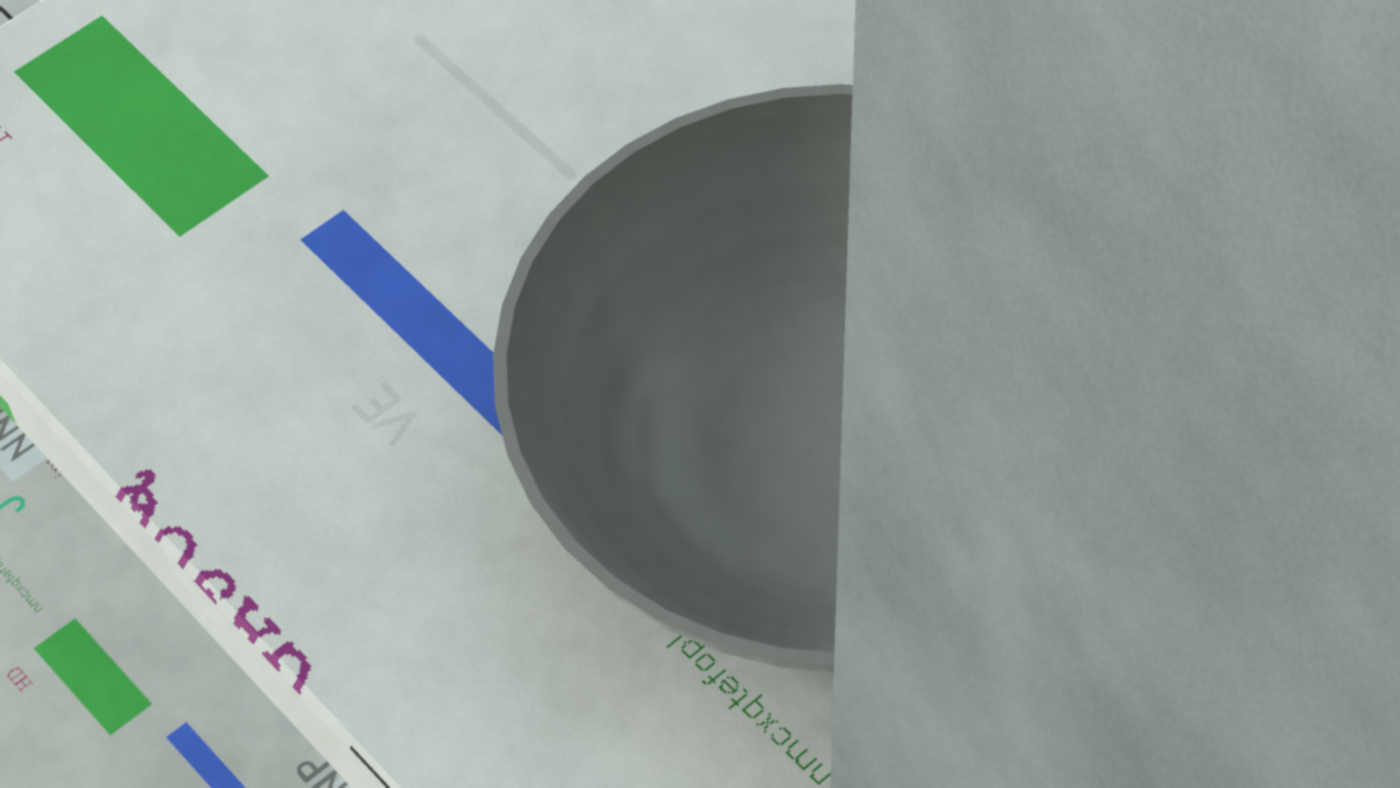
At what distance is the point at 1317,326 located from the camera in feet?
1.119

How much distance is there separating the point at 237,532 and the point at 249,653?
0.093 ft

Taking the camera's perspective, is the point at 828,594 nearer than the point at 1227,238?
No

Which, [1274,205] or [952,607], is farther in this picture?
[952,607]

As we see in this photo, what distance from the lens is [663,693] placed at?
0.666 meters

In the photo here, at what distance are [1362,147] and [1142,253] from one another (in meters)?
0.061

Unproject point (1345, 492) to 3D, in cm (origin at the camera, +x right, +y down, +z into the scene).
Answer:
(7.7, 1.2, 35.4)

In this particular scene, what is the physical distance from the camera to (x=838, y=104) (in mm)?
711

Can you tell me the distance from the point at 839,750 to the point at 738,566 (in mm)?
85

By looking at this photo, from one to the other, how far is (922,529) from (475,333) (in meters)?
0.247

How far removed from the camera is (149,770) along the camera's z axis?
1.328 metres

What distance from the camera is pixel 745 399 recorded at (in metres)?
0.704

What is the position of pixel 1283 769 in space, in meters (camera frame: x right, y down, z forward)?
(0.080, 0.051, 0.409)

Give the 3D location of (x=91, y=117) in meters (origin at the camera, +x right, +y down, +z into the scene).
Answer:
(-0.155, -0.070, 0.761)

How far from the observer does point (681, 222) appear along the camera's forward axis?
71.4 cm

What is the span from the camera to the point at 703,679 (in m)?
0.668

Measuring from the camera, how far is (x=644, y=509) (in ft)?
2.242

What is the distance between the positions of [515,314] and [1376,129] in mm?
384

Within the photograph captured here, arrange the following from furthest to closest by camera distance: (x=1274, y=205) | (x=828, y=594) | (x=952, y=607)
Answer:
1. (x=828, y=594)
2. (x=952, y=607)
3. (x=1274, y=205)

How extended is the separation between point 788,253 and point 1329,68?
1.348 ft

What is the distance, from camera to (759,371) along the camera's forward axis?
27.89 inches

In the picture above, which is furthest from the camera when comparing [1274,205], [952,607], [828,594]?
[828,594]
